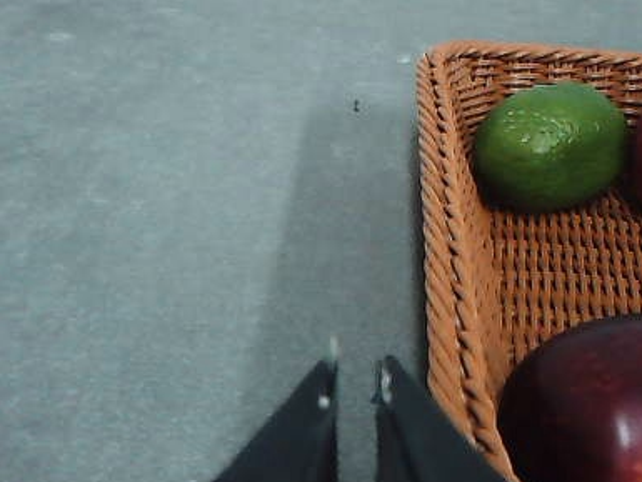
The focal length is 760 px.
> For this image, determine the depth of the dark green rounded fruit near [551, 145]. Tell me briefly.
The z-distance from the camera to the dark green rounded fruit near [551, 145] is 323 millimetres.
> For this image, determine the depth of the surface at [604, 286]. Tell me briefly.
The z-distance from the camera to the surface at [604, 286] is 316 millimetres.
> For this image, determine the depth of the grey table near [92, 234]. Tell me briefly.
The z-distance from the camera to the grey table near [92, 234] is 351 millimetres.
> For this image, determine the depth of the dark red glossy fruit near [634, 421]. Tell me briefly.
The z-distance from the camera to the dark red glossy fruit near [634, 421] is 186 millimetres.
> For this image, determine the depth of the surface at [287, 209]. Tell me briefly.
The z-distance from the camera to the surface at [287, 209] is 373 millimetres.
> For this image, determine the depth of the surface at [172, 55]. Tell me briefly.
The z-distance from the camera to the surface at [172, 55] is 522 millimetres.
